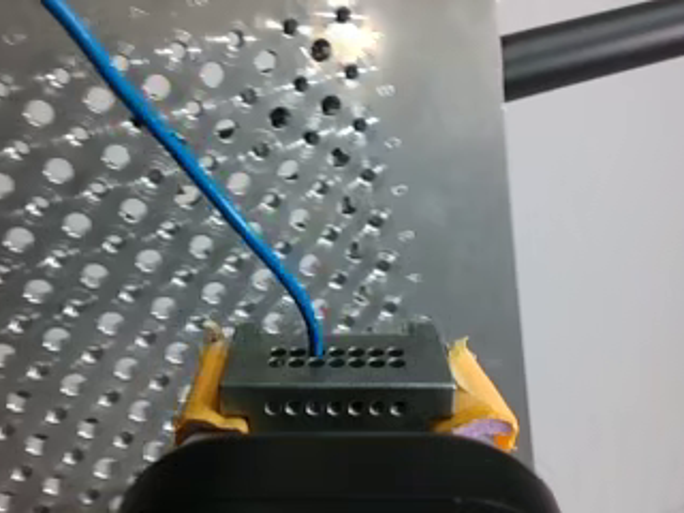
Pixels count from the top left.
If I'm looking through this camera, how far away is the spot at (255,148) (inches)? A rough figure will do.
10 in.
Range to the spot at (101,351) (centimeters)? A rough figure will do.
25 cm.
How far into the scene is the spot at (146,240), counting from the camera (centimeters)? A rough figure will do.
24 cm.
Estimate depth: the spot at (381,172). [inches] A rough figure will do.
10 in.
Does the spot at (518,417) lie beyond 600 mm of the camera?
No.
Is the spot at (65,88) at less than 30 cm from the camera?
Yes.
